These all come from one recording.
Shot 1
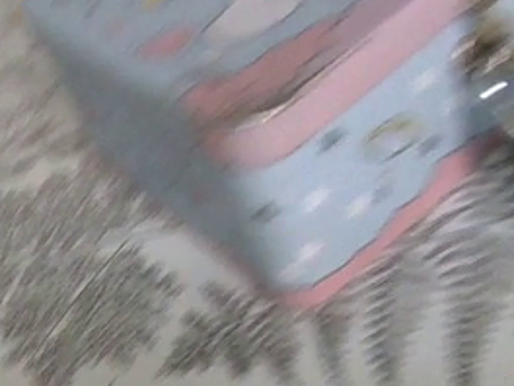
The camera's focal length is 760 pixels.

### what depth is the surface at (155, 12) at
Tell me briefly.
Maybe 222mm.

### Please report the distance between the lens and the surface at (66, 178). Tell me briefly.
Looks like 297mm.

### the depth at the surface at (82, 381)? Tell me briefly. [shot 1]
227mm.

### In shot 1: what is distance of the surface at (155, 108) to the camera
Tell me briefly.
200mm.

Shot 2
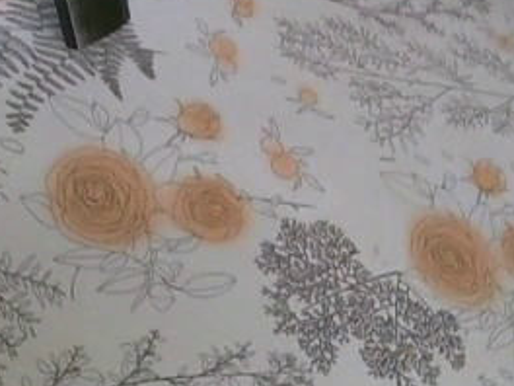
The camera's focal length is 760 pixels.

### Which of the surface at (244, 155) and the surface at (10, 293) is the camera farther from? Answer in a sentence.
The surface at (244, 155) is the more distant one.

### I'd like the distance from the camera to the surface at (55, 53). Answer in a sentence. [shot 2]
The camera is 288mm from the surface at (55, 53).

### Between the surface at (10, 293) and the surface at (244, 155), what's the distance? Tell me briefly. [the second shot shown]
About 112mm apart.

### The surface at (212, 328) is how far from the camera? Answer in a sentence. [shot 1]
The depth is 230mm.

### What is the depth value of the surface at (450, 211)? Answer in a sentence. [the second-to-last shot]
I'd say 242mm.

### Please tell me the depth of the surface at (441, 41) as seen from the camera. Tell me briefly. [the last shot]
402mm or so.

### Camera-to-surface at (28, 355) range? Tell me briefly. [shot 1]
Roughly 238mm from the viewpoint.

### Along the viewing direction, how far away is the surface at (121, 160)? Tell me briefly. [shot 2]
Approximately 277mm.

